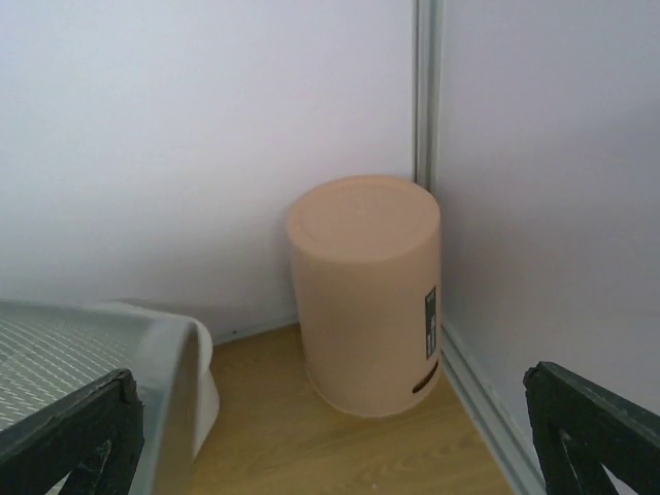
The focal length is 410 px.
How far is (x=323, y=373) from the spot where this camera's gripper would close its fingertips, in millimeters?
509

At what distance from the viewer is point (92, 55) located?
1.488ft

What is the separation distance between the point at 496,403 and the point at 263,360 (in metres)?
0.376

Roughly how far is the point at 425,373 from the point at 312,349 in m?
0.164

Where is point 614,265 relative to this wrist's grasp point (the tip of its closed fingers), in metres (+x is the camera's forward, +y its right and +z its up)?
(0.244, 0.240, 0.019)

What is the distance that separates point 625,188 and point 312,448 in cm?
48.3

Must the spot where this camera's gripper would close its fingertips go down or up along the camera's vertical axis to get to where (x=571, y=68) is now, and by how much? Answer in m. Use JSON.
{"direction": "up", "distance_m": 0.183}

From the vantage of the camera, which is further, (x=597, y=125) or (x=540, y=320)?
(x=540, y=320)

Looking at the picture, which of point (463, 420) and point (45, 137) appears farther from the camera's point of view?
point (463, 420)

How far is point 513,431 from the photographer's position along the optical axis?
1.842ft

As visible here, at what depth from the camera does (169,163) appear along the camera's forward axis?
548mm

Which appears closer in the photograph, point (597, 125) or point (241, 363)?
point (597, 125)

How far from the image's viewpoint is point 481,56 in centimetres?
44.5

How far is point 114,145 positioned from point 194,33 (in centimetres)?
17.5

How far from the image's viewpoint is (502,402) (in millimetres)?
596

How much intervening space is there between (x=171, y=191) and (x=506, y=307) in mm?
485

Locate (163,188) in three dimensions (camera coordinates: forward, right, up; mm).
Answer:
(566, -237, 86)

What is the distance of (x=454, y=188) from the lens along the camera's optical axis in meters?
0.582

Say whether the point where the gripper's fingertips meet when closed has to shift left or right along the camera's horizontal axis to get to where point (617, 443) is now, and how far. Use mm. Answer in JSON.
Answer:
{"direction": "right", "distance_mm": 43}

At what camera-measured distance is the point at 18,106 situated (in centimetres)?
46.4

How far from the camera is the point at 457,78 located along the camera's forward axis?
501 mm

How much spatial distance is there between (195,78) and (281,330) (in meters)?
0.440

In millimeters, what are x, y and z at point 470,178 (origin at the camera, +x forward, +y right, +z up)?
(532, 184, 93)

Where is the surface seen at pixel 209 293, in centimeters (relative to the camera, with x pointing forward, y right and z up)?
(69.2, -20.9, -7.6)

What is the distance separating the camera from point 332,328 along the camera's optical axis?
504 mm

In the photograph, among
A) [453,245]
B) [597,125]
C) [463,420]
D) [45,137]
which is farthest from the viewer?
[453,245]

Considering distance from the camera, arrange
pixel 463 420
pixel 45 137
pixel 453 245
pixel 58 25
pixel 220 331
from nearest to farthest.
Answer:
1. pixel 58 25
2. pixel 45 137
3. pixel 463 420
4. pixel 453 245
5. pixel 220 331
